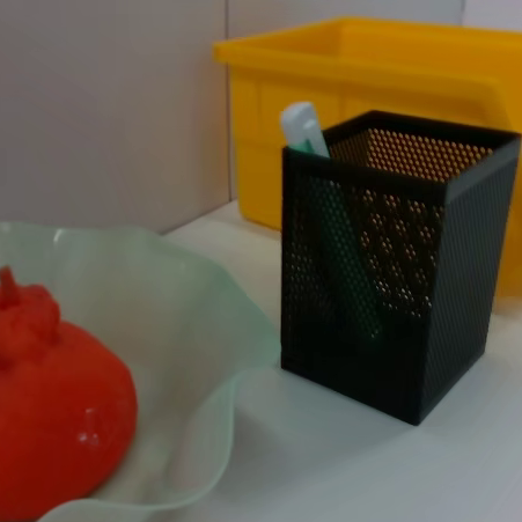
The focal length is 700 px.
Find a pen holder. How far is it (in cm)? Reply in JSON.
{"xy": [394, 222], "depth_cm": 26.2}
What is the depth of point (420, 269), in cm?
26.4
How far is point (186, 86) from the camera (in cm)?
45.1
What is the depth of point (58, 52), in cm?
36.7
